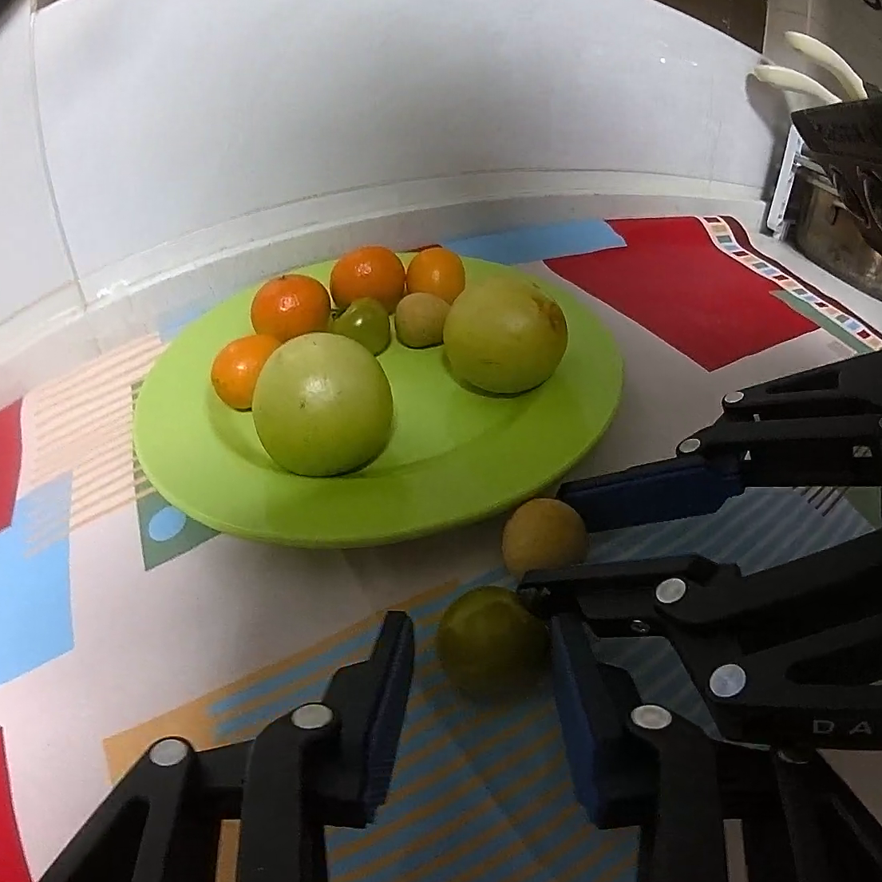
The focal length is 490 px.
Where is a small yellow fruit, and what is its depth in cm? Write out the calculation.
Pixel: (546, 536)
Edge pixels: (502, 544), (584, 525)
Span in pixels = sqrt((584 - 502)^2 + (544 - 525)^2) = 84 px
True span ≈ 2.5 cm
Distance from the camera = focal length * true span / span in pixels = 490 * 2.5 / 84 = 14.6 cm
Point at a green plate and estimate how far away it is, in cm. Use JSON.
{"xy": [466, 457], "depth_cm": 17.4}
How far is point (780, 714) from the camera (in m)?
0.07
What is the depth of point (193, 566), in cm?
14.9
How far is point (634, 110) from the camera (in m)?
0.32
